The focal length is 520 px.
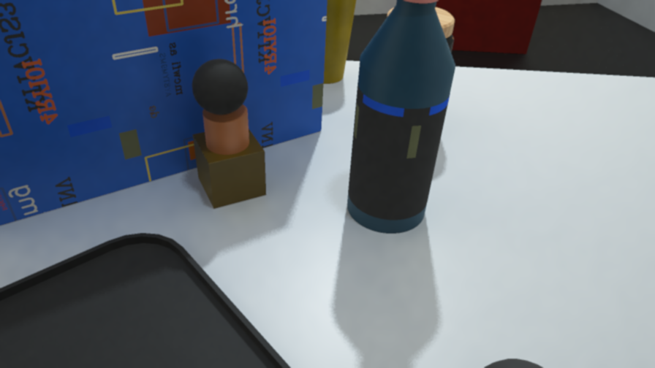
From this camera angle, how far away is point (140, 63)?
0.40 meters

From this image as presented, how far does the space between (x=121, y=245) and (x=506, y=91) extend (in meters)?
0.48

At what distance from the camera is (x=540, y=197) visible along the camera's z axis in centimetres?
47.4

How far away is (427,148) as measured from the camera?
38.2 centimetres

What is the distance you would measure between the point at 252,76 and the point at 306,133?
9.7 cm

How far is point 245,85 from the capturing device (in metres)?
0.40

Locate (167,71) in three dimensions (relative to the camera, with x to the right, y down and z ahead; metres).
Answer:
(-0.128, -0.091, 0.418)

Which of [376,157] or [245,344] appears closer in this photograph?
[245,344]

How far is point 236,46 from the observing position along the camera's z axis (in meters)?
0.44

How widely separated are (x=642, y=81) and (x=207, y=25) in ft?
1.88

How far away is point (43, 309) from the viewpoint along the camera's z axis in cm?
34.7

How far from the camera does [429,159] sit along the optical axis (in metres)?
0.39

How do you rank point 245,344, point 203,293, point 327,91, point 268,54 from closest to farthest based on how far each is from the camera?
point 245,344 < point 203,293 < point 268,54 < point 327,91

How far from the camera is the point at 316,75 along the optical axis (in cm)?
50.3

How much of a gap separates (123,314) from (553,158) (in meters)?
0.42

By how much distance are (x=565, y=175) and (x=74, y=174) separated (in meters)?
0.44

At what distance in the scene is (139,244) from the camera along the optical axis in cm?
39.9

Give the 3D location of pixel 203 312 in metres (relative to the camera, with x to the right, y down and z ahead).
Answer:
(-0.084, 0.087, 0.351)

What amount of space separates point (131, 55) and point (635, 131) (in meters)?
0.52

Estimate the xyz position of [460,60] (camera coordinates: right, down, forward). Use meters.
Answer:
(0.668, -0.617, 2.602)

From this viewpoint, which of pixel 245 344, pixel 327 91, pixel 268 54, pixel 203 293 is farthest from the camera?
pixel 327 91

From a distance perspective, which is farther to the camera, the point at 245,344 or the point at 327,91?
the point at 327,91

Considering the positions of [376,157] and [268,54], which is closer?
[376,157]
